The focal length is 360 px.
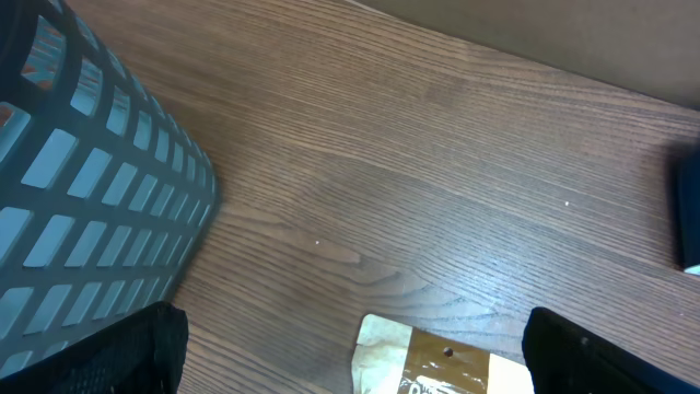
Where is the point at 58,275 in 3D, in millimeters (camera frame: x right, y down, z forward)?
(-145, 38, 175)

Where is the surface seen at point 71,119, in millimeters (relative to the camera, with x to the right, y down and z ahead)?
(-117, -33, 148)

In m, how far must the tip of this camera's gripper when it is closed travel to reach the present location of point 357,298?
0.242

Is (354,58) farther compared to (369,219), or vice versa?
(354,58)

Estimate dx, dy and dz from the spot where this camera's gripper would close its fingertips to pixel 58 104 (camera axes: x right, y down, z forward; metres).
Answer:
(-0.116, -0.071, 0.045)

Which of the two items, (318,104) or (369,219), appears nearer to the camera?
(369,219)

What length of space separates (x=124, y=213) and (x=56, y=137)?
0.071 m

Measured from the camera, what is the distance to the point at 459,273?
0.328m

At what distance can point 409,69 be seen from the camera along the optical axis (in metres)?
0.379

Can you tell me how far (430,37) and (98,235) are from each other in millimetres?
355

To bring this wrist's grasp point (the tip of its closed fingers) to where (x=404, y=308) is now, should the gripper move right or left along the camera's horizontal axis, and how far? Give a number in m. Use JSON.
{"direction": "right", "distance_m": 0.049}

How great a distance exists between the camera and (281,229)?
0.350 meters

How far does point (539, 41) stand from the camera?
1.178 feet

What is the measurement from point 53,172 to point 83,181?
18 mm

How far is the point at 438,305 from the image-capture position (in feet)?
1.060

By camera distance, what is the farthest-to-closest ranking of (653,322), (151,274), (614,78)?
(614,78) → (653,322) → (151,274)

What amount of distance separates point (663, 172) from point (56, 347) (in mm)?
495

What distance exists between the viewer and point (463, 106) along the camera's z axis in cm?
36.5

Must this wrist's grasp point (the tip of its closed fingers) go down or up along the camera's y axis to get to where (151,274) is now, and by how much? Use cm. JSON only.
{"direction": "down", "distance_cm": 2.3}

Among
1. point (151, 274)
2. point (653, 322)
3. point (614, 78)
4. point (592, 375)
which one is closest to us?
point (592, 375)

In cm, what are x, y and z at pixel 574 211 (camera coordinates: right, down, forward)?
(21.1, 1.3, 33.2)

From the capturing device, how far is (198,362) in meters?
0.327

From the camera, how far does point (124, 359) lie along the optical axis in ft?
0.243

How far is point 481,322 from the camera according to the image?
317 mm

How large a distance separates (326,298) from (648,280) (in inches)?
11.39

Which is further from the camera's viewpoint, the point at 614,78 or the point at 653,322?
the point at 614,78

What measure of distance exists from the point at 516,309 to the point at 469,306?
41mm
